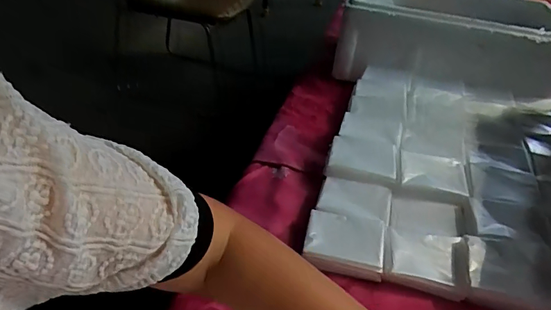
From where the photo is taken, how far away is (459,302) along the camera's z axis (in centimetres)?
45.0

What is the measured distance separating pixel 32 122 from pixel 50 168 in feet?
0.083

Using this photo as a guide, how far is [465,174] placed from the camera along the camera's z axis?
0.546m

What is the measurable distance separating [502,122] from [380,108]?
18.7 centimetres

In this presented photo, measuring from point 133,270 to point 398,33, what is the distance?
0.539m

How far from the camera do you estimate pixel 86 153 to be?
0.820ft

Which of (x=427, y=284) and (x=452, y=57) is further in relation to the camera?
(x=452, y=57)

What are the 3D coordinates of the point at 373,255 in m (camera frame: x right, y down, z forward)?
(0.108, 0.111, 0.475)

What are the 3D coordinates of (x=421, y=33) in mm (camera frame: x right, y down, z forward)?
(223, -185, 656)

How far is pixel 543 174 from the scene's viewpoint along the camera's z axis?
56.3cm

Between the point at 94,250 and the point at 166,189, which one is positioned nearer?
the point at 94,250

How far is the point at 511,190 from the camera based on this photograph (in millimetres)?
522

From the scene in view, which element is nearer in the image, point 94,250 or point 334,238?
point 94,250

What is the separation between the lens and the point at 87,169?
244mm

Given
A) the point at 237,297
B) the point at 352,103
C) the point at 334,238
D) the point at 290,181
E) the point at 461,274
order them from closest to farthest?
the point at 237,297 < the point at 461,274 < the point at 334,238 < the point at 290,181 < the point at 352,103

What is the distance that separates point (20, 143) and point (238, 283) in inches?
7.02

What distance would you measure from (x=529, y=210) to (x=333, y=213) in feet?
0.729

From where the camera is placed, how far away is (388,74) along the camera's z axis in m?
0.726

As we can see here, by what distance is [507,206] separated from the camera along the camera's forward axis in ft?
1.648

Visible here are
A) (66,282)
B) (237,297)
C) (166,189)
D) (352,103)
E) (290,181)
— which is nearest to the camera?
(66,282)

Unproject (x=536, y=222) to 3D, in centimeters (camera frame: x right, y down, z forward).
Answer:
(28.9, 7.5, 47.5)

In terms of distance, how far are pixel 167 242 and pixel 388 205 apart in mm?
316

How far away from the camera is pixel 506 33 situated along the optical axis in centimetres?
65.8
